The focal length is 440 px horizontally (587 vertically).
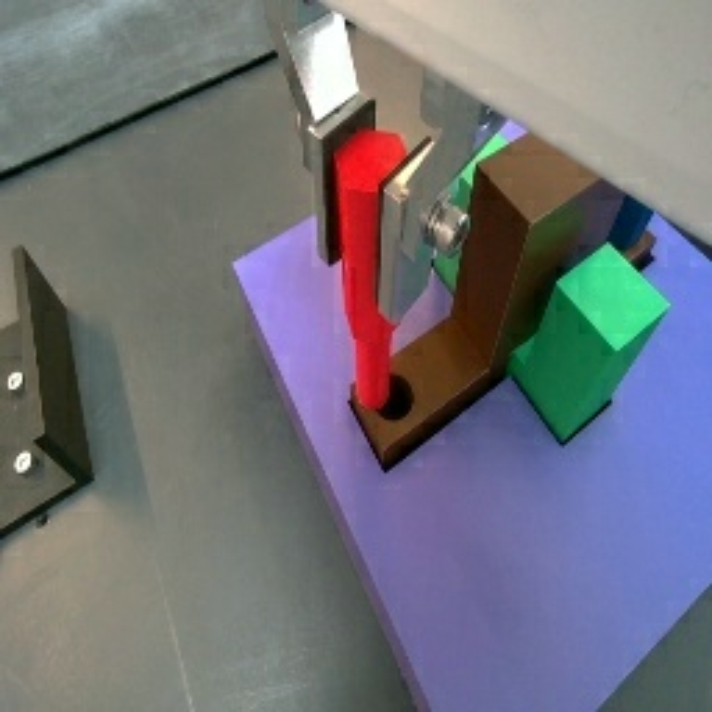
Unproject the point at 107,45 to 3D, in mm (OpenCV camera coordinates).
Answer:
(-225, -217, 401)

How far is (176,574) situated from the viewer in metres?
0.237

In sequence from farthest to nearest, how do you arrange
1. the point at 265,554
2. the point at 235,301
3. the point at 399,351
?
the point at 235,301 → the point at 265,554 → the point at 399,351

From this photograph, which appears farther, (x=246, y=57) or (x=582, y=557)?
(x=246, y=57)

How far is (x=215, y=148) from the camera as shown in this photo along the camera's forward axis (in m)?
0.391

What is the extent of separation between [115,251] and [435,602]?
1.019 feet

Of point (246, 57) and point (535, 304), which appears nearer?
point (535, 304)

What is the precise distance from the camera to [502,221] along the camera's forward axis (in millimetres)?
162

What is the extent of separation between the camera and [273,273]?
0.253 meters

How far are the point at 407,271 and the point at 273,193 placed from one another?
0.252 meters

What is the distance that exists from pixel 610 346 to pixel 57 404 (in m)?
0.282

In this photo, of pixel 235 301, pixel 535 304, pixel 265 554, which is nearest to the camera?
pixel 535 304

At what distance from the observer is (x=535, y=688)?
160 millimetres

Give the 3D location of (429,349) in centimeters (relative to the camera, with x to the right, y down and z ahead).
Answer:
(4.0, -0.2, 21.4)

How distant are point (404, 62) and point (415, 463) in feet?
1.145

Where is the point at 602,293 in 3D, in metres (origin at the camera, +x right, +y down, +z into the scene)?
(0.098, -0.018, 0.166)

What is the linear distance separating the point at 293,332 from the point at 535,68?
0.181 m

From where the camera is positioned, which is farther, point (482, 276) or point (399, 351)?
point (399, 351)

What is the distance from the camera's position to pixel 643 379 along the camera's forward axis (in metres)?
0.211

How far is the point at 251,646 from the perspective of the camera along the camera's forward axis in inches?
8.67

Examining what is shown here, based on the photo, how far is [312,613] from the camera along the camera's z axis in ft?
0.739

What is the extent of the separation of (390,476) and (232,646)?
10.8cm

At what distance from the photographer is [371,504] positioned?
193 mm
